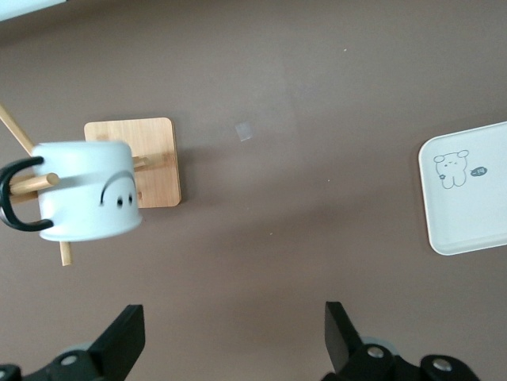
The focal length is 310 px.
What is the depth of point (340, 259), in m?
0.58
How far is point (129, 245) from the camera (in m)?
0.59
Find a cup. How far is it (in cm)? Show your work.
Position in the image: (92, 205)
Opposite edges: (67, 142), (72, 240)
Apparent size = √((72 - 67)² + (240 - 142)²) = 98 px
Physical size ≈ 8.7 cm
Depth = focal length · physical size / apparent size = 310 · 8.7 / 98 = 27.5 cm
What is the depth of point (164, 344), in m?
0.63
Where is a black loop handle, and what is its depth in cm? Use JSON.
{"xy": [8, 172], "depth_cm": 23.5}
